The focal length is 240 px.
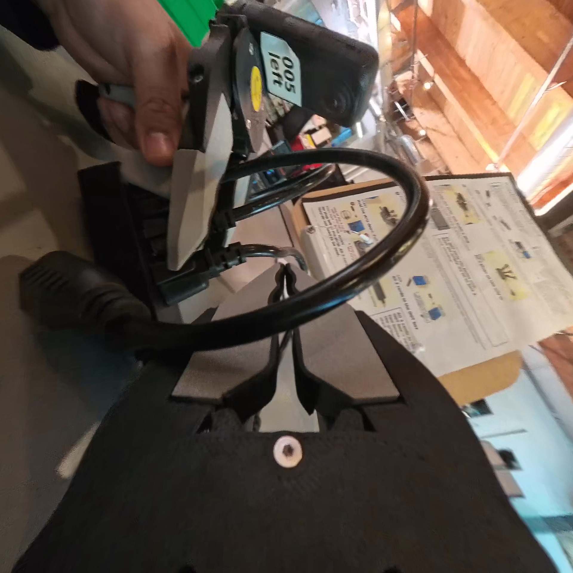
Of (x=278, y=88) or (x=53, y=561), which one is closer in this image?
(x=53, y=561)

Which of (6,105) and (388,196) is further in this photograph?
(388,196)

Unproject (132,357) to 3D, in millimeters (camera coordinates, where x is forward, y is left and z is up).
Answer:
(144, 92, -42)

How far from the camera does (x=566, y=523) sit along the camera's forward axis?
3.689m

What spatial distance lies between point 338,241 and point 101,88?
0.924 feet

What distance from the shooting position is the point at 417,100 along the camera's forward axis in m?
4.804

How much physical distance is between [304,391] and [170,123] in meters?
0.152

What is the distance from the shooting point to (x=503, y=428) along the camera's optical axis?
4.243m

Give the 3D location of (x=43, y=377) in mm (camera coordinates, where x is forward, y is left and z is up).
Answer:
(107, 108, -41)

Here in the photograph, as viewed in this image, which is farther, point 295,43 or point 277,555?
point 295,43

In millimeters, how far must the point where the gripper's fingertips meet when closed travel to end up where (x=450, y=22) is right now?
5857

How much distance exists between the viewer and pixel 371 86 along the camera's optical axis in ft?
0.517

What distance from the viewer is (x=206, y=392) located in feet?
0.214

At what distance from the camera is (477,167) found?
409.0 centimetres

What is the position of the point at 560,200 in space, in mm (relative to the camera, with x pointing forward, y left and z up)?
(2306, -2629, 829)

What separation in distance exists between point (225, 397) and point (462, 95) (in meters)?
5.487

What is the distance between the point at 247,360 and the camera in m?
0.075

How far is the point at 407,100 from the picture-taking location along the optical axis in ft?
16.138

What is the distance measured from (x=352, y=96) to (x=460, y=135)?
19.150 feet

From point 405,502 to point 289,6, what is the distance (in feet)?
20.682

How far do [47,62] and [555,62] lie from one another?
4.039 meters

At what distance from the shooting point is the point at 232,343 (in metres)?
0.073

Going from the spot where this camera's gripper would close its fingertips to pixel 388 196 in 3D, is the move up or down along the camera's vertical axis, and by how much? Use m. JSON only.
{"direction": "up", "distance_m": 0.130}

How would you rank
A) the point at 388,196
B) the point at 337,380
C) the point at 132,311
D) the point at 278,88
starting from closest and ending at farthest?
the point at 337,380 < the point at 132,311 < the point at 278,88 < the point at 388,196

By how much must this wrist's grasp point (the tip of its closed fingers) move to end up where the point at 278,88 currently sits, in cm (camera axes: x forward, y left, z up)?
(3.3, 0.6, 13.9)

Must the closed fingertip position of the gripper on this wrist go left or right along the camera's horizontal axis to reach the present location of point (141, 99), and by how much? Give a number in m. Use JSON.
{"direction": "left", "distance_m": 0.077}

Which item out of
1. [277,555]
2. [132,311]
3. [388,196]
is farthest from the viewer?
[388,196]
